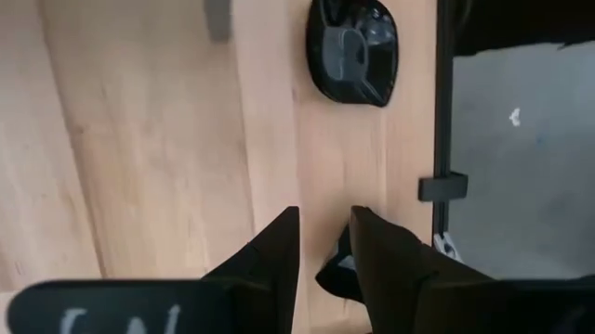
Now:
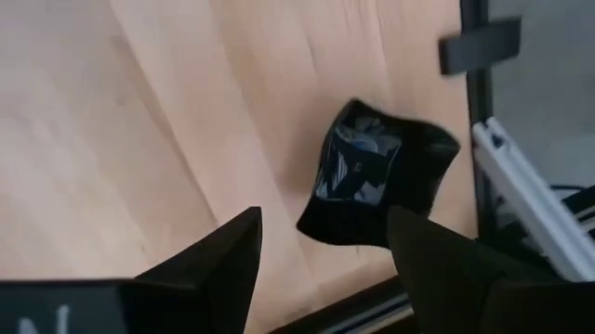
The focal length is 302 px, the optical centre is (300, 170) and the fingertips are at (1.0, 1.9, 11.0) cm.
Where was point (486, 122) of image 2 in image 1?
[442, 234]
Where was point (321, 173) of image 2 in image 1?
[336, 245]
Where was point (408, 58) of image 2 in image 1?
[399, 187]
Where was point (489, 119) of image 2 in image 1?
[444, 232]
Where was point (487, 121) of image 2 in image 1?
[443, 233]
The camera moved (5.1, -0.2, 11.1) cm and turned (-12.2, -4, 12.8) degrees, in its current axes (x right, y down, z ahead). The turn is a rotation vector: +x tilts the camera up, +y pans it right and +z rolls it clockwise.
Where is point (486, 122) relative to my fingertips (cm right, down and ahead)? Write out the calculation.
Match in image 1: (442, 234)
Lens distortion: small, but the shift is too small to rely on once the turn is undone
Depth by eye: about 22.1 cm
Right of the camera: about 13.8 cm
Down from the camera: about -3.6 cm
From the fingertips = (right, down, depth) - fingertips = (13.8, -3.6, 22.1) - (1.0, 1.9, 11.0) = (12.8, -5.5, 11.1) cm
Would closing now pinch that exact spot? no
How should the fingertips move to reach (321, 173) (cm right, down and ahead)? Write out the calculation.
Match in image 1: (336, 245)
Lens distortion: small
With the camera's turn undone = (336, 245) rotated by (12.2, 4, -12.8) degrees = (365, 168)
Shift in x = 365 - 321 = 44 px
Pixels from centre = 365 - 300 = 65 px
Depth = (focal length * move right - pixels from centre * move ahead) / shift = (302 * 5.1 - 65 * 11.1) / 44 = (1540.2 - 721.5) / 44 = 818.7 / 44 = 18.6 cm
Right of the camera = (x - centre x) * depth / focal length = (321 - 300) * 18.6 / 302 = 1.3 cm
Down from the camera = (y - centre y) * depth / focal length = (173 - 170) * 18.6 / 302 = 0.2 cm
From the fingertips = (right, down, depth) - fingertips = (1.3, 0.2, 18.6) - (1.0, 1.9, 11.0) = (0.3, -1.7, 7.6) cm
Would closing now pinch that exact spot? no
